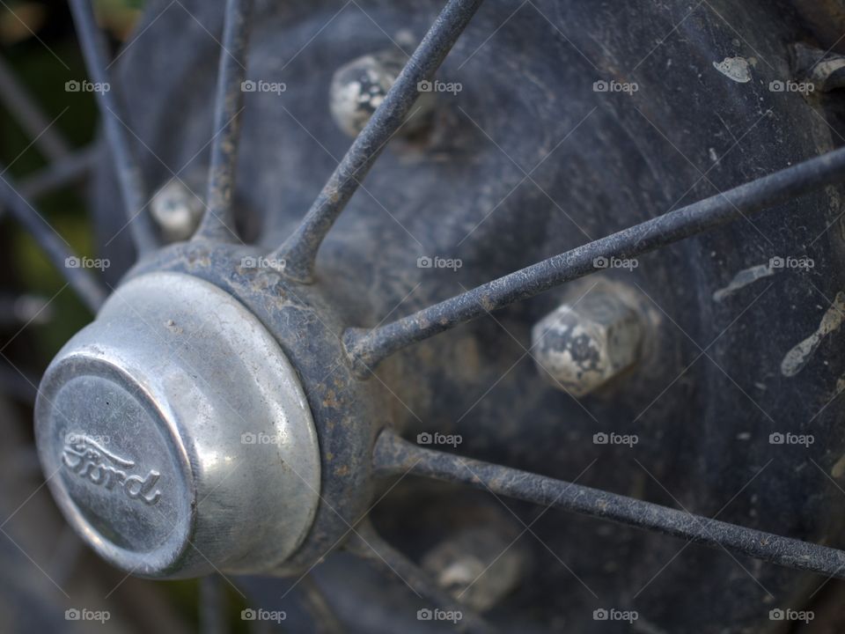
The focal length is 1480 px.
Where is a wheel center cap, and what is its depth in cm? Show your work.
Pixel: (180, 434)
Opposite edges: (109, 299), (252, 571)
Size in the image = √((252 - 109)² + (571 - 299)²) = 307 px
Actual size ≈ 7.2 cm
Distance = focal length · actual size / size in the image = 1480 · 7.2 / 307 = 34.7 cm
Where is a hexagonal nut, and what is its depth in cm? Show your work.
Pixel: (588, 342)
Opposite edges: (539, 369), (638, 313)
Size in the image = √((638 - 539)² + (369 - 313)²) = 114 px
Actual size ≈ 2.8 cm
Distance = focal length · actual size / size in the image = 1480 · 2.8 / 114 = 36.4 cm
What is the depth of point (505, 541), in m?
0.41
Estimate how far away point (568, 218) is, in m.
0.38
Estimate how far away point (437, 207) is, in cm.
40.0
